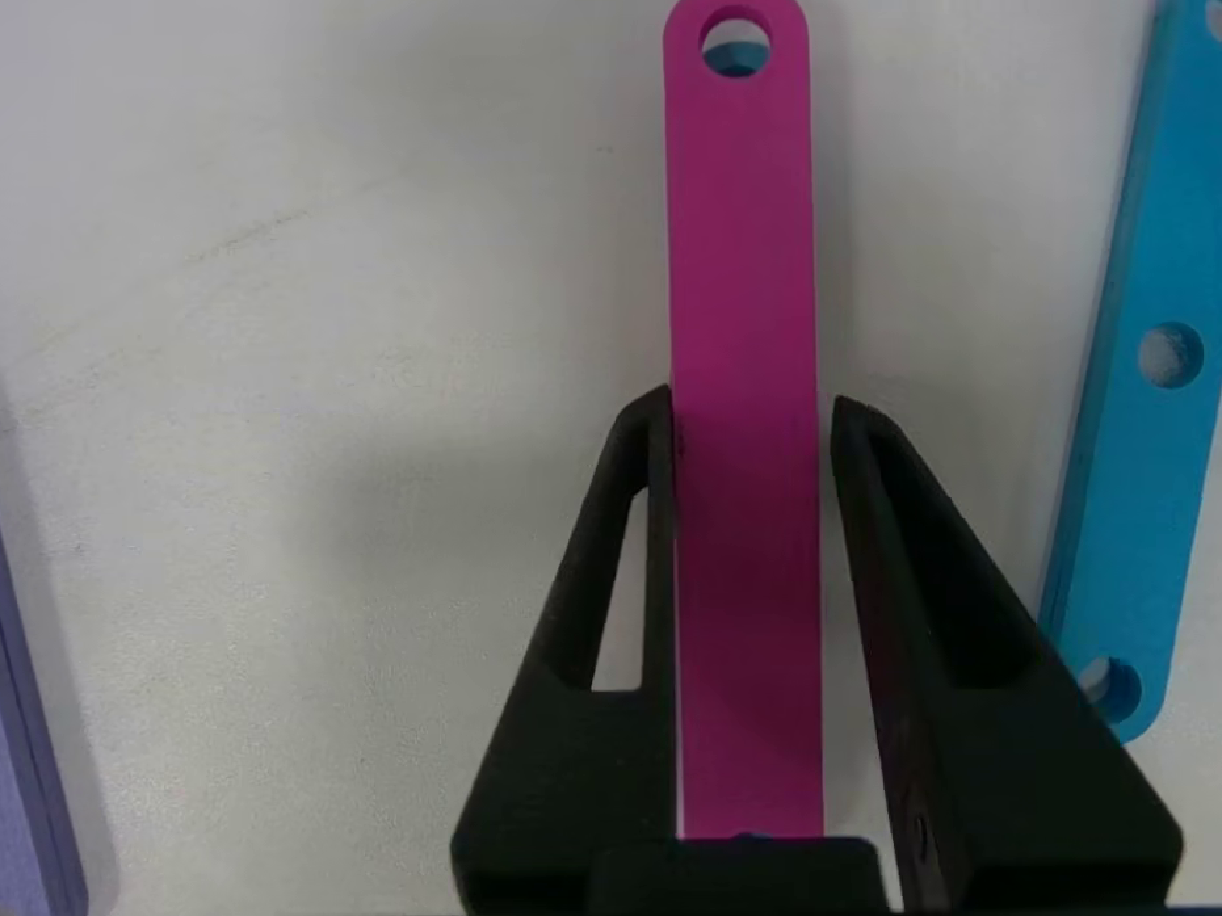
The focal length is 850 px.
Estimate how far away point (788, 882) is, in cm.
5.9
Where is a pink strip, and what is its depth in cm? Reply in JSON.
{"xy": [737, 120], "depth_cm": 11.1}
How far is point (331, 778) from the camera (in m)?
0.123
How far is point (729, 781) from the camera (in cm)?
11.6
